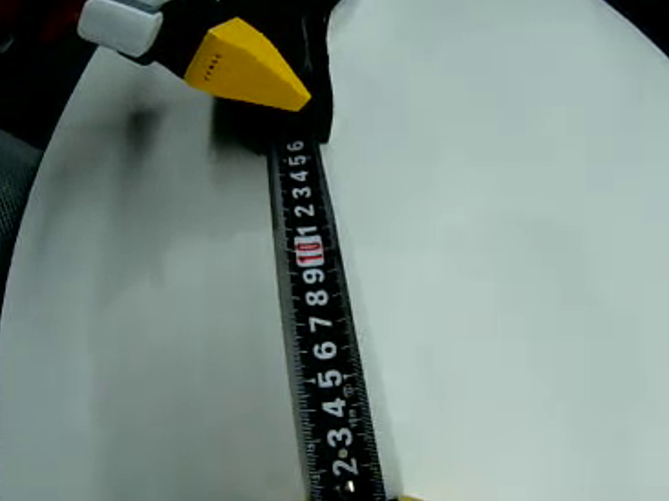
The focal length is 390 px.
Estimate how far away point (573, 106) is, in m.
0.19
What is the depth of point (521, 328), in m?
0.14
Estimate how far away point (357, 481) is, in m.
0.11
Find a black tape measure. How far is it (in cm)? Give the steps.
Pixel: (333, 408)
Edges: (288, 342), (353, 331)
Span in the image = sqrt((353 - 288)^2 + (342 - 331)^2) = 66 px
Real span ≈ 2.2 cm
Depth = focal length * real span / span in the image = 390 * 2.2 / 66 = 13.0 cm
